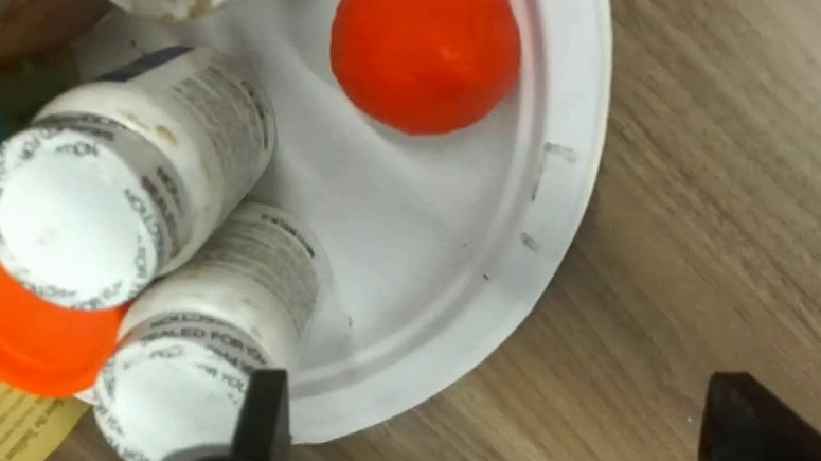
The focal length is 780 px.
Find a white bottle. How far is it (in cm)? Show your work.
Position in the image: (115, 183)
Edges: (62, 96), (195, 252)
Size in the image = √((195 - 62)² + (252 - 96)²) = 205 px
Actual size ≈ 4.2 cm
Distance = focal length × actual size / size in the image = 780 × 4.2 / 205 = 16.0 cm
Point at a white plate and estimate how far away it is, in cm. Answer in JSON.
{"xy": [445, 215], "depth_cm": 23.0}
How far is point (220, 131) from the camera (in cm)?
18.5
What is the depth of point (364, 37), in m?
0.17
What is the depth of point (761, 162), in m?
0.21
